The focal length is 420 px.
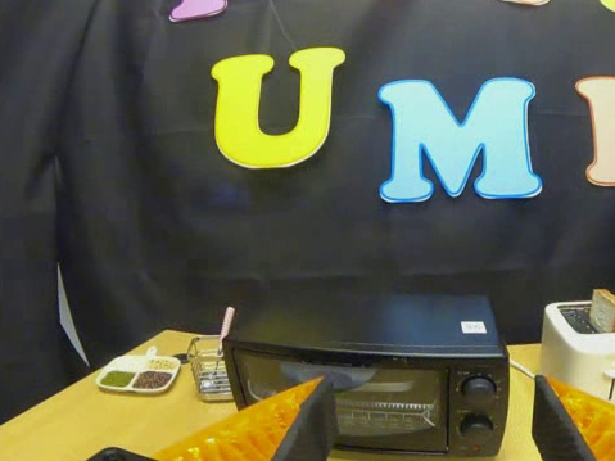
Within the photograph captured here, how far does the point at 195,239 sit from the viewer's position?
0.992 metres

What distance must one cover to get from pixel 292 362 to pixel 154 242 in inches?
27.71

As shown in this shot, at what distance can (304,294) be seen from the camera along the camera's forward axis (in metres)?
0.939

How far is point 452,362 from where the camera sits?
376 millimetres

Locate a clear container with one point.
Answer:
(211, 366)

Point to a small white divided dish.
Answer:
[138, 374]

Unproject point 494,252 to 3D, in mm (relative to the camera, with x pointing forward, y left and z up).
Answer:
(834, -397, -55)

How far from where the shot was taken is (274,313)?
53.9 cm

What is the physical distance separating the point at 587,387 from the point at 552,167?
1.930ft

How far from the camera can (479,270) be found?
2.769ft

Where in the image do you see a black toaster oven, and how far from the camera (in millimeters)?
(370, 374), 405 millimeters

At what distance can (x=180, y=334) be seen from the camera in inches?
34.24

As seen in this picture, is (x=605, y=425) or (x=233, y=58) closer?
(x=605, y=425)

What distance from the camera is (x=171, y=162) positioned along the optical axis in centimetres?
100.1

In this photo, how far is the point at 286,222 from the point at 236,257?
0.499ft

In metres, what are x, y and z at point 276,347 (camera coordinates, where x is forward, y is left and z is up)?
(0.437, 0.039, -0.141)

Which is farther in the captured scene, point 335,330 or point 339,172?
point 339,172

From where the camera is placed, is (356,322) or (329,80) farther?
(329,80)

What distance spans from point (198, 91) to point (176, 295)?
0.566 metres

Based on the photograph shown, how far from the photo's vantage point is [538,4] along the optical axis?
78.8 cm

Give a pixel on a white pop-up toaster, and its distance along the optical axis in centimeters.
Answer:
(595, 355), 39.9 centimeters
